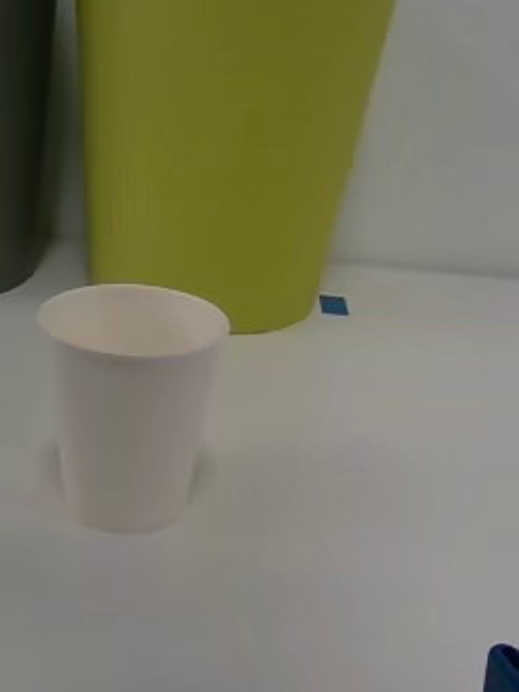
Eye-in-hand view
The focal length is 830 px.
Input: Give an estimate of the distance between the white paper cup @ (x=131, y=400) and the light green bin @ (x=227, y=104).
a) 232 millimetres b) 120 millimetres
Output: a
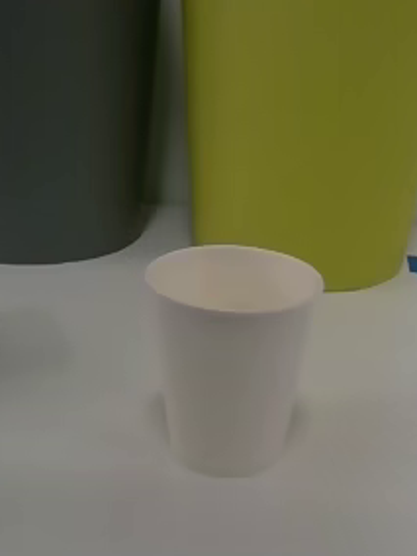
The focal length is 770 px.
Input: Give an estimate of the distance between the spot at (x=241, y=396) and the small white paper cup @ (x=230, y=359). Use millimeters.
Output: 20 millimetres
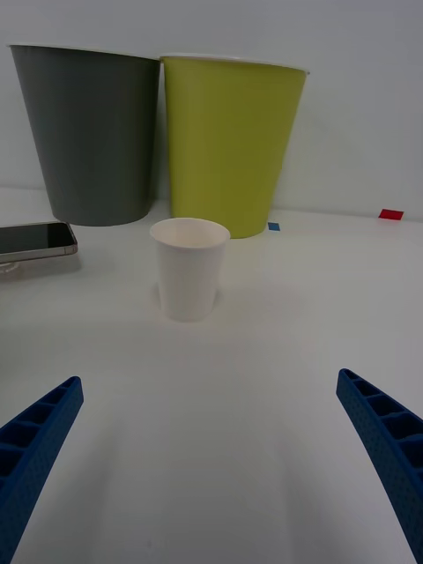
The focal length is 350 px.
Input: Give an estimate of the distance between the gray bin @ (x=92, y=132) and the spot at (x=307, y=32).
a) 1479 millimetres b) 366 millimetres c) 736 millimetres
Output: b
